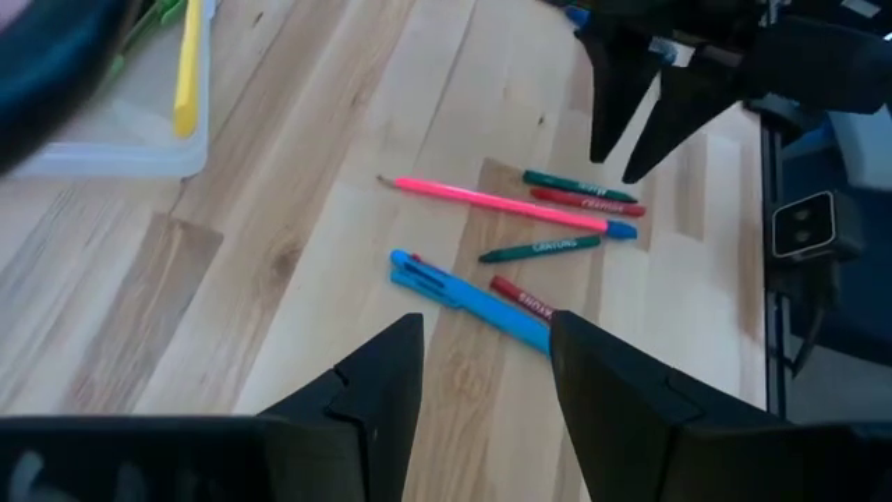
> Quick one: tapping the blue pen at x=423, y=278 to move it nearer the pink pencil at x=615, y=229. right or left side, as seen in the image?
left
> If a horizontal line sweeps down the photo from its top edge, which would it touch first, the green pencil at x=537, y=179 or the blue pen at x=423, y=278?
the green pencil
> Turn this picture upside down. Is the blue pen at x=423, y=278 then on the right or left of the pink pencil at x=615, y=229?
right
